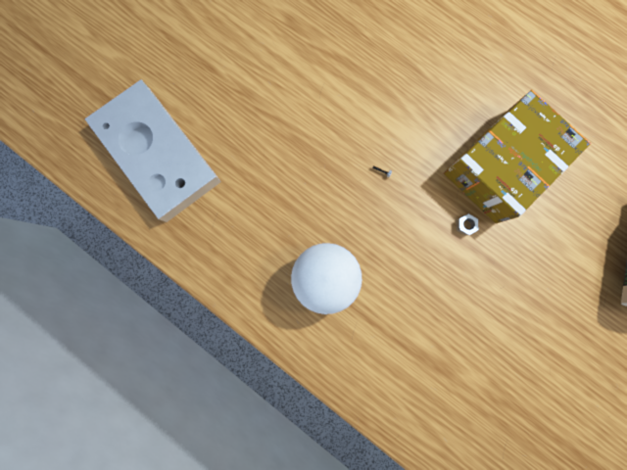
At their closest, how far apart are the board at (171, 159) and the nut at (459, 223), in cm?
21.8 centimetres
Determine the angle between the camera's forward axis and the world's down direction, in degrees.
7°
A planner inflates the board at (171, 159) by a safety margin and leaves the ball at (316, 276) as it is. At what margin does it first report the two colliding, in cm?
10.2 centimetres
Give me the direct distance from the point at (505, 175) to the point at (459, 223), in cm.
5.3 centimetres
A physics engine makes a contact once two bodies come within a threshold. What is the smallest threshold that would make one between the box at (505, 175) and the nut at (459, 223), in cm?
1.2 centimetres
